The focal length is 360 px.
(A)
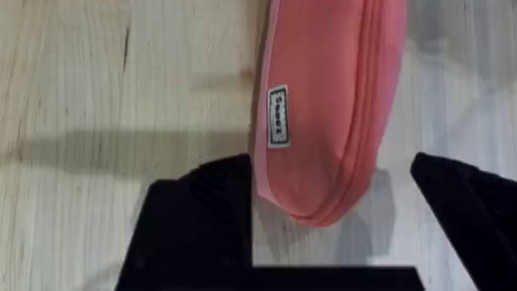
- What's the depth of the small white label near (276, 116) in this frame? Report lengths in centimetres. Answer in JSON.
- {"estimate_cm": 22.3}
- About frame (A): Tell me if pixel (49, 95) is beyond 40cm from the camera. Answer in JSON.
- {"estimate": false}
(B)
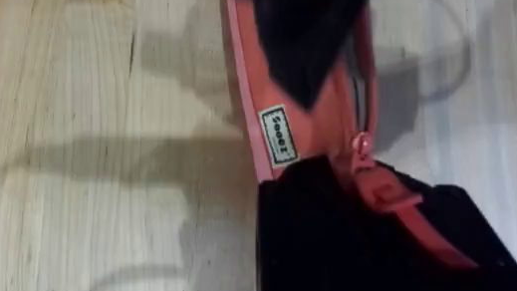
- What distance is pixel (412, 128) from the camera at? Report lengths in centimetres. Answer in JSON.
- {"estimate_cm": 29.1}
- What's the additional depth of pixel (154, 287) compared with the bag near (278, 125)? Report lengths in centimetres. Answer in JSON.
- {"estimate_cm": 3.7}
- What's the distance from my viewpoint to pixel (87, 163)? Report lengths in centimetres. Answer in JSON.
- {"estimate_cm": 23.6}
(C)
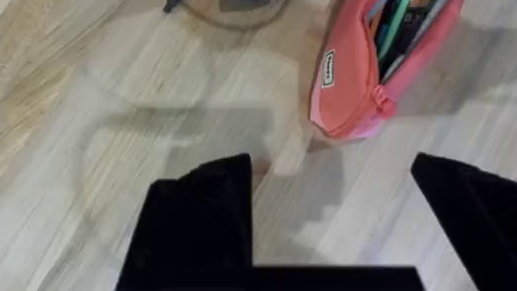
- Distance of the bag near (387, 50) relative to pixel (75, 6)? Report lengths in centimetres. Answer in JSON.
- {"estimate_cm": 33.5}
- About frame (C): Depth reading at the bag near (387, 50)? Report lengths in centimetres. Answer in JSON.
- {"estimate_cm": 39.3}
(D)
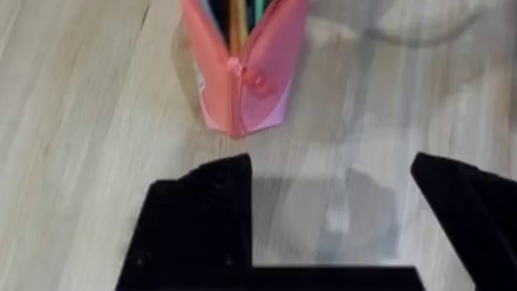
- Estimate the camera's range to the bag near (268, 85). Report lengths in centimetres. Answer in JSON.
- {"estimate_cm": 30.5}
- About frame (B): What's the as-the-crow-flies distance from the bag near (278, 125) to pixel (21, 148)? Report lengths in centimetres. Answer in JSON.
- {"estimate_cm": 16.6}
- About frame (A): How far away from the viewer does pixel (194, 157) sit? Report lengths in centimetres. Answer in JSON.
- {"estimate_cm": 24.9}
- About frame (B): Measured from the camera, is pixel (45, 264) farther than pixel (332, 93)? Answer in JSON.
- {"estimate": true}
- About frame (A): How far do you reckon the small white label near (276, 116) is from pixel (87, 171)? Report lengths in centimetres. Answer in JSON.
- {"estimate_cm": 12.8}
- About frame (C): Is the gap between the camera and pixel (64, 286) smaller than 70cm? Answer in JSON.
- {"estimate": true}
